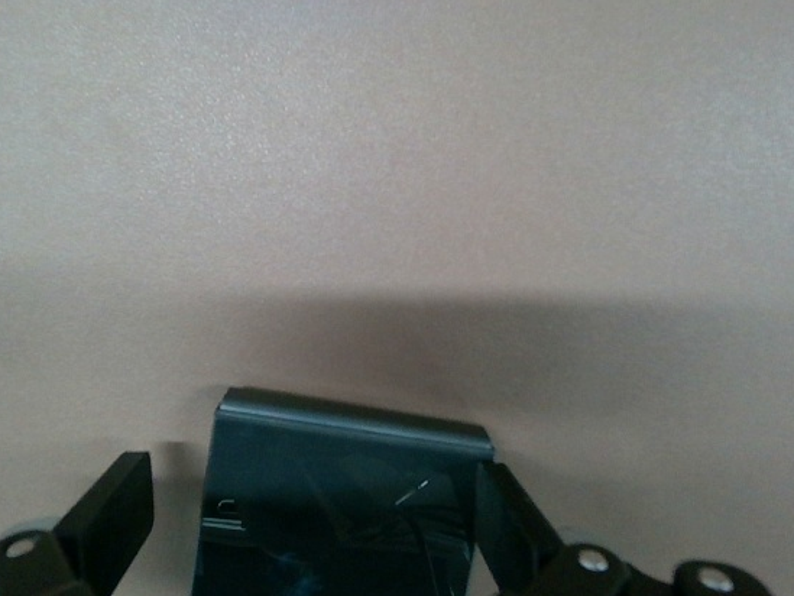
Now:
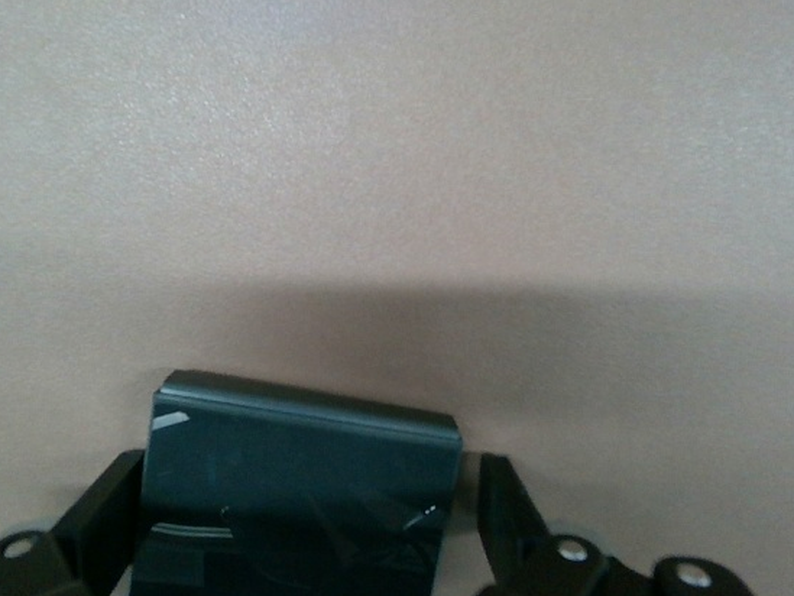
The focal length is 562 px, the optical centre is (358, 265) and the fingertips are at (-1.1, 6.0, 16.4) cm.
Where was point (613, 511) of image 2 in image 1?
[624, 510]
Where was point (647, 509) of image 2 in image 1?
[655, 508]
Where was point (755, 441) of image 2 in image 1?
[757, 444]
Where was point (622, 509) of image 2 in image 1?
[632, 508]
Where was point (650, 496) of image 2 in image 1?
[658, 496]
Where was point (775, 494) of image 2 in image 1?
[778, 493]
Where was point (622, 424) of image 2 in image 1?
[631, 426]
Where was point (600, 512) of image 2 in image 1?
[613, 511]
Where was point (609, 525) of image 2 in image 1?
[621, 524]
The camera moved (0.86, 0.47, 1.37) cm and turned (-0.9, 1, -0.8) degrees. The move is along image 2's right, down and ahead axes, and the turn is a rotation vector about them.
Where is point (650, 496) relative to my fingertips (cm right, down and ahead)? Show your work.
In image 1: (658, 496)
Lens distortion: small
Corrected for the turn = (658, 496) rotated by (0.9, -1, 0.8) degrees = (641, 488)
Disparity in x = 641 - 650 = -9 px, too small to triangulate
Estimated depth ~ 14.6 cm
Right of the camera ~ 7.7 cm
Down from the camera ~ 6.1 cm
Offset = (right, down, depth) - fingertips = (7.7, 6.1, 14.6) - (-1.1, 6.0, 16.4) = (8.8, 0.1, -1.8) cm
If I closed now, would that point be between the fingertips? no
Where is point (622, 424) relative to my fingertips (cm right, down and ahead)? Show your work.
In image 1: (631, 426)
Lens distortion: small
Corrected for the turn = (631, 426) rotated by (0.9, -1, 0.8) degrees = (616, 419)
Disparity in x = 616 - 622 = -6 px, too small to triangulate
Estimated depth ~ 14.4 cm
Right of the camera = (x - centre x) * depth / focal length = (622 - 358) * 14.4 / 562 = 6.8 cm
Down from the camera = (y - centre y) * depth / focal length = (424 - 265) * 14.4 / 562 = 4.1 cm
Offset = (right, down, depth) - fingertips = (6.8, 4.1, 14.4) - (-1.1, 6.0, 16.4) = (7.9, -1.9, -2.0) cm
If I closed now, would that point be between the fingertips? no
